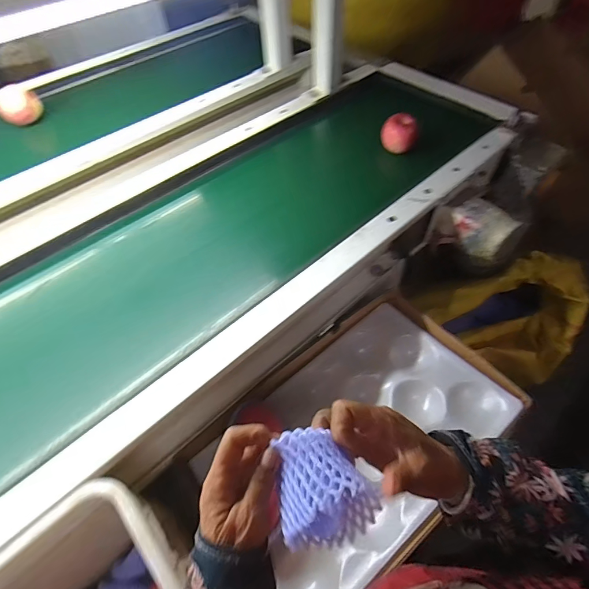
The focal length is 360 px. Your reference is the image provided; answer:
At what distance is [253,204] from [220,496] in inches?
28.28

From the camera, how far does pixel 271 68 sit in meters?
1.007

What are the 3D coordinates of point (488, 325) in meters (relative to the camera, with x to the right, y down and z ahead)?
(0.572, 0.093, 1.071)

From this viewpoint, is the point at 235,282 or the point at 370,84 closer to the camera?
the point at 235,282

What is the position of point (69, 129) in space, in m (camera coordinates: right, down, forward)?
(-0.635, -0.465, 1.026)

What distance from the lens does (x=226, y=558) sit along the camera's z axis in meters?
0.252

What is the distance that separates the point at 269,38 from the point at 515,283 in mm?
923

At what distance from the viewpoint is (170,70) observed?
1.168 metres

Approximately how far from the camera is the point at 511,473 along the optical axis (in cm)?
29.5

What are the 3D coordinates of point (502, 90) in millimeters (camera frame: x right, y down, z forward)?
(609, -599, 1067)

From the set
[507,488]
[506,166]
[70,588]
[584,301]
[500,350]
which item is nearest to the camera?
[507,488]

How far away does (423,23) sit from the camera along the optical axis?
135.5cm

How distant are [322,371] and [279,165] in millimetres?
563

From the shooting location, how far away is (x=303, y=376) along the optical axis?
25.79 inches

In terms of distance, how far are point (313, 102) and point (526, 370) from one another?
36.06 inches

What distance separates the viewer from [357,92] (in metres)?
1.028

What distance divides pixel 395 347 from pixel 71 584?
0.624 meters

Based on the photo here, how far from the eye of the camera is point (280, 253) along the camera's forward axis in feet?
3.020

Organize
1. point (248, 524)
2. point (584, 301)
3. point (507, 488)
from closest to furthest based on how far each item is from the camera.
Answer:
point (248, 524)
point (507, 488)
point (584, 301)

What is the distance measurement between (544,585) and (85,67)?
53.05 inches

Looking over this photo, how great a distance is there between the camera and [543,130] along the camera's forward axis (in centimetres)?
78.5

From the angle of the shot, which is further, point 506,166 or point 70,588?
point 506,166

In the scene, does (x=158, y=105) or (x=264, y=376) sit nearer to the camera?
(x=264, y=376)
